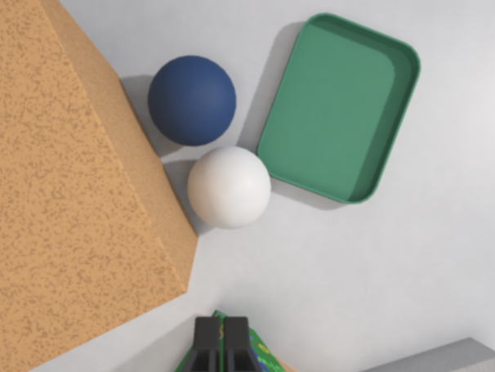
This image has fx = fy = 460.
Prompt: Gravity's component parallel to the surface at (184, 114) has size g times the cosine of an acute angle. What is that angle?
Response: 65 deg

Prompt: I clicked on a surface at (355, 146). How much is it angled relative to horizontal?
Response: 0 deg

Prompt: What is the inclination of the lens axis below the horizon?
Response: 85 deg

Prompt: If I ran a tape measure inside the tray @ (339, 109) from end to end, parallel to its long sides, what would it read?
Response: 14cm

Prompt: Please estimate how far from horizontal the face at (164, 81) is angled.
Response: 39 deg

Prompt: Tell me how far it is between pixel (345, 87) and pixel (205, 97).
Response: 14cm

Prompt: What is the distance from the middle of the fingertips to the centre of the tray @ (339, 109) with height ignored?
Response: 16cm

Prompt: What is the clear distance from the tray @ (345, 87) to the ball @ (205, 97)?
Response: 3cm

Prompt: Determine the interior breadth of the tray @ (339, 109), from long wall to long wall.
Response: 10cm

